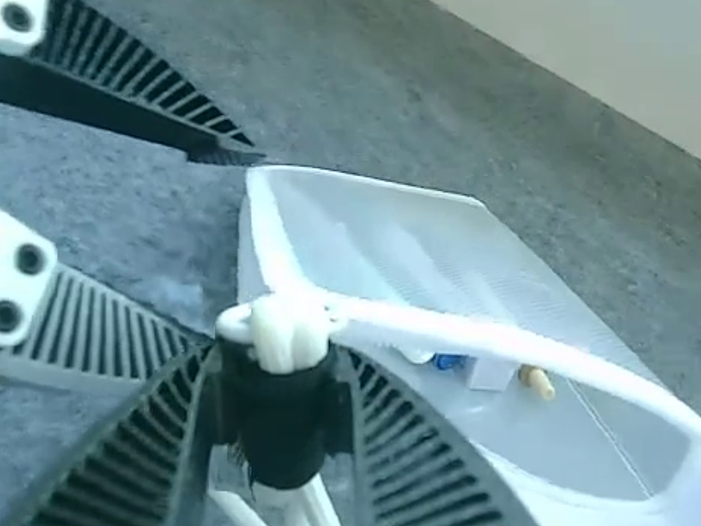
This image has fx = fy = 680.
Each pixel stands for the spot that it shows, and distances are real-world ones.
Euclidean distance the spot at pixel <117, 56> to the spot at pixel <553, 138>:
37.5 cm.
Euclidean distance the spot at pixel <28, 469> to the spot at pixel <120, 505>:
18.1 cm.
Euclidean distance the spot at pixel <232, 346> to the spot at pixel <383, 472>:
3.8 cm.
